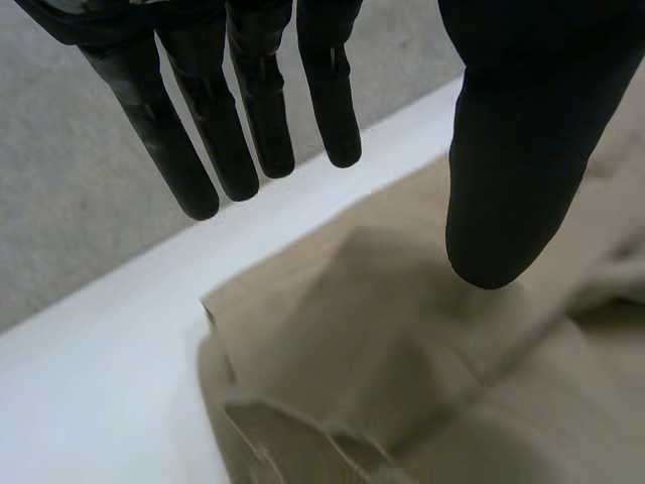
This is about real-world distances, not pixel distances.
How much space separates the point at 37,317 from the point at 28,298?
0.093 ft

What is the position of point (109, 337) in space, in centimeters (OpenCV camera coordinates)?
(-24.3, 10.5, 44.6)

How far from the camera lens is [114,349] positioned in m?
0.423

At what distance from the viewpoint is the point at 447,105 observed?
711 millimetres

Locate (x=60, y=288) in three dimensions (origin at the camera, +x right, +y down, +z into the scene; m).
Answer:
(-0.372, 0.062, 0.556)

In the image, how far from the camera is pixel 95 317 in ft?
1.609

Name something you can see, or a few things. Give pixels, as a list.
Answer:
- cloth (402, 382)

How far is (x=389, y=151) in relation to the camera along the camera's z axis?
626 mm

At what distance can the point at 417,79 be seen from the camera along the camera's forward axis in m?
0.778

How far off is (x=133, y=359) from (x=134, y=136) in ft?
1.062

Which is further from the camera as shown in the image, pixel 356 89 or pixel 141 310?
pixel 356 89

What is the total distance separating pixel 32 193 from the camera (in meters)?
0.516

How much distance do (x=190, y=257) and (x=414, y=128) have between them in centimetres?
42.1

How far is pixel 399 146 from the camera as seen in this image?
24.74 inches

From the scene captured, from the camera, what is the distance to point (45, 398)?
1.286 feet

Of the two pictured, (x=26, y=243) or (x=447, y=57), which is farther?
(x=447, y=57)

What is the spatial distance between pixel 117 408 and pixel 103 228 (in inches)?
12.00
